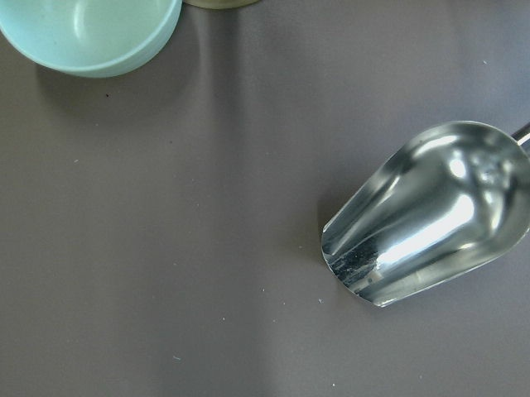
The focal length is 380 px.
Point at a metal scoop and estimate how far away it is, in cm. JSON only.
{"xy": [444, 208], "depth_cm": 27.2}
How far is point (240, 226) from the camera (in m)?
0.299
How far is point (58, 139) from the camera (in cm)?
31.0
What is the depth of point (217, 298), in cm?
29.6
